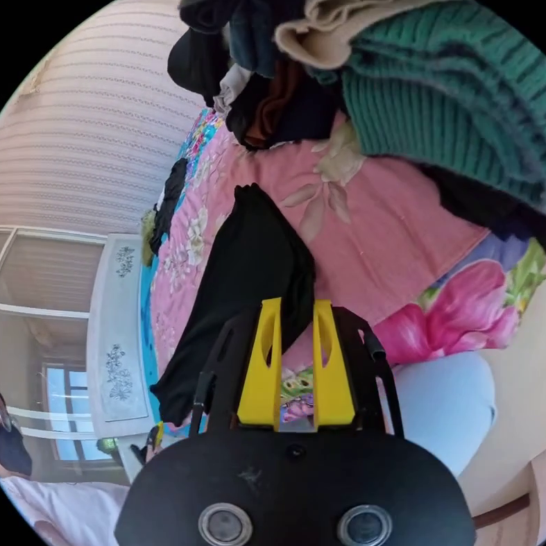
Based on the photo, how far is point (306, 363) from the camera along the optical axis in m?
0.222

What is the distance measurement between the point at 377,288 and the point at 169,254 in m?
0.929

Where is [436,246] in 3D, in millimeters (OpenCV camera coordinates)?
(148, -30, 137)

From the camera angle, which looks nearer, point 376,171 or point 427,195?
point 427,195

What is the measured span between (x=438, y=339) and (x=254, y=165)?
0.425m

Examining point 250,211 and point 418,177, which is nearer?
point 418,177

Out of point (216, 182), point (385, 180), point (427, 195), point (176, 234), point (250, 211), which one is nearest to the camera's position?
point (427, 195)

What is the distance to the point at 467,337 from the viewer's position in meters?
0.131

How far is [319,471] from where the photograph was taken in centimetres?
3.2

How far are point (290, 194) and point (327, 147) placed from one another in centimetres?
8.7

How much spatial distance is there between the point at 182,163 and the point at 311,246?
1.252 m

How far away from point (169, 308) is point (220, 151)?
609 millimetres

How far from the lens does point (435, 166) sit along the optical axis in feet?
0.386

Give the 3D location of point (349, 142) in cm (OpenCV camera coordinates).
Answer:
(8.8, -16.6, 20.2)

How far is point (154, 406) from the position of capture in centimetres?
103.4

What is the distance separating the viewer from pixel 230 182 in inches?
17.43

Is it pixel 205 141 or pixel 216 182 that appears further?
pixel 205 141

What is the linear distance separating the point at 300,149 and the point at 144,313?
175.6cm

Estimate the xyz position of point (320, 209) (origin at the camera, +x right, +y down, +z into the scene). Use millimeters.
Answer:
(57, -80, 229)

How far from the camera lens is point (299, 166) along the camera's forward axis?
10.79 inches

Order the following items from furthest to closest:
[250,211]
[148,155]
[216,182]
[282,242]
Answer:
[148,155], [216,182], [250,211], [282,242]

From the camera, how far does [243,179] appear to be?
39.3 centimetres

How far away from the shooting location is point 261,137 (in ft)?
0.962
